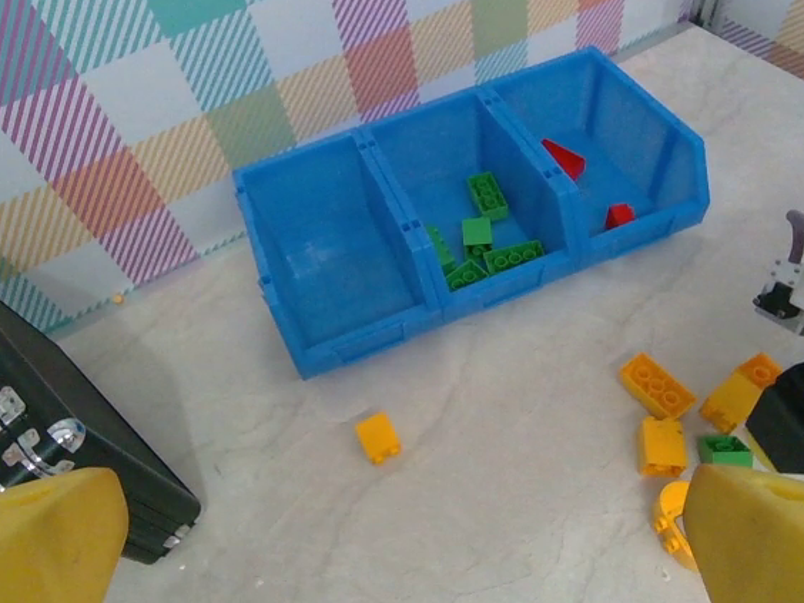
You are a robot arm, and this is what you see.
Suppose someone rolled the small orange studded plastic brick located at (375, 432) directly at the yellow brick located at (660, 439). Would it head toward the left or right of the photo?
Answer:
Right
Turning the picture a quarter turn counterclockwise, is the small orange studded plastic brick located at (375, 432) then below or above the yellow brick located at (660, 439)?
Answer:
Below
